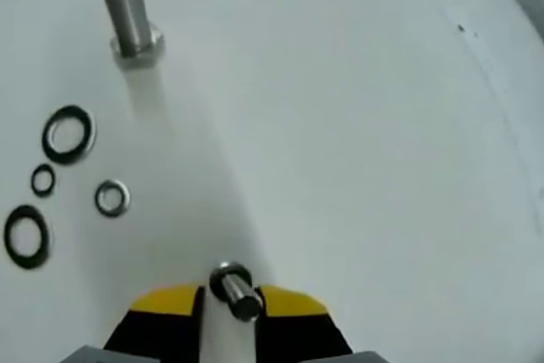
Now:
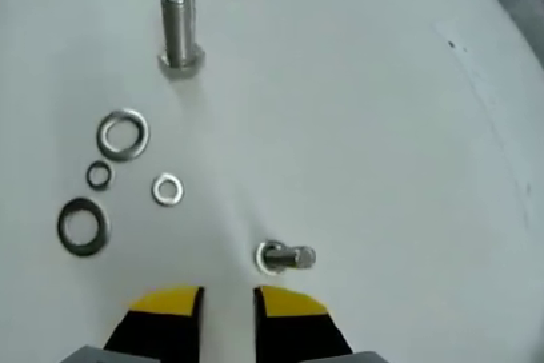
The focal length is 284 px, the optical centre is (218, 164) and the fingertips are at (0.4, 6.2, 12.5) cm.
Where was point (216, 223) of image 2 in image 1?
[167, 232]
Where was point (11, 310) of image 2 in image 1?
out of view
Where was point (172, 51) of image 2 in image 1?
[123, 35]
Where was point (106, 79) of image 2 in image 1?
[64, 73]
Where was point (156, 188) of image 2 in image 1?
[100, 196]
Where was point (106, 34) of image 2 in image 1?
[66, 23]
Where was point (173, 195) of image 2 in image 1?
[118, 203]
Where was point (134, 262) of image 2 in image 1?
[77, 275]
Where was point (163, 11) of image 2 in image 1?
out of view
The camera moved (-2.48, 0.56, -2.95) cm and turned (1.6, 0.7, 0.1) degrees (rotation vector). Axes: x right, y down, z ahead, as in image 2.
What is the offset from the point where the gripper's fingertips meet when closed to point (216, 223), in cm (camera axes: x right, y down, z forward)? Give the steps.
Same point in image 1: (167, 232)
Lens distortion: small
Without the rotation = (167, 232) rotated by (-1.6, -0.7, -0.1) degrees = (163, 241)
Parallax in x = 163 - 216 = -53 px
Pixels from centre = 163 - 218 = -55 px
Depth = (focal length × move right - pixels from centre × move ahead) / parallax = (284 × (-2.48) - (-55) × (-2.95)) / (-53) = (-704.32 - 162.25) / (-53) = -866.57 / (-53) = 16.4 cm
Right of the camera = (x - centre x) × depth / focal length = (216 - 218) × 16.4 / 284 = -0.1 cm
Down from the camera = (y - centre y) × depth / focal length = (223 - 164) × 16.4 / 284 = 3.4 cm
Offset = (right, down, depth) - fingertips = (-0.1, 3.4, 16.4) - (0.4, 6.2, 12.5) = (-0.5, -2.8, 3.9) cm
Between the fingers? no
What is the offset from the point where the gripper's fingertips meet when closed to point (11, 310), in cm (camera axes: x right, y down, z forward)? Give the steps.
Same point in image 1: out of view, so can't triangulate
Estimated depth ≈ 13.1 cm
Right of the camera ≈ -13.7 cm
Down from the camera ≈ 9.6 cm
Offset = (right, down, depth) - fingertips = (-13.7, 9.6, 13.1) - (0.4, 6.2, 12.5) = (-14.1, 3.4, 0.6) cm
Between the fingers? no
